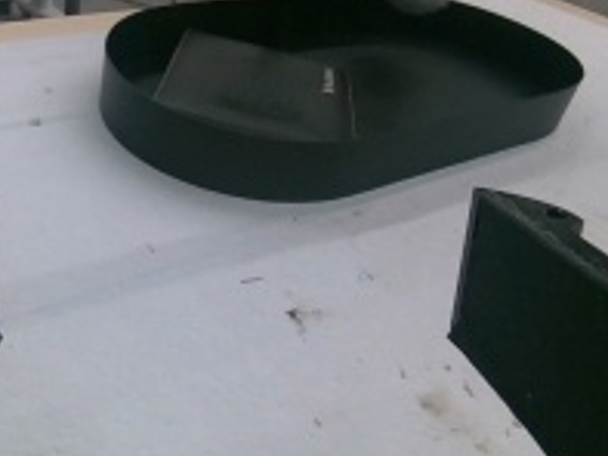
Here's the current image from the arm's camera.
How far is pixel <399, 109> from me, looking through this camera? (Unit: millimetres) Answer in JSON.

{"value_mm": 398}

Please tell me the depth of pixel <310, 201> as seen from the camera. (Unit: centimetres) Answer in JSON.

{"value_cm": 29.4}

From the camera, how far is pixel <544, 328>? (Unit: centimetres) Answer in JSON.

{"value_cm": 9.1}

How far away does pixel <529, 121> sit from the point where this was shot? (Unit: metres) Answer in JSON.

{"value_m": 0.380}

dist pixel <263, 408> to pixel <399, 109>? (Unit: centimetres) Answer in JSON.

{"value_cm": 24.1}

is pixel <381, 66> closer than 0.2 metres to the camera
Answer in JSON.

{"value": false}

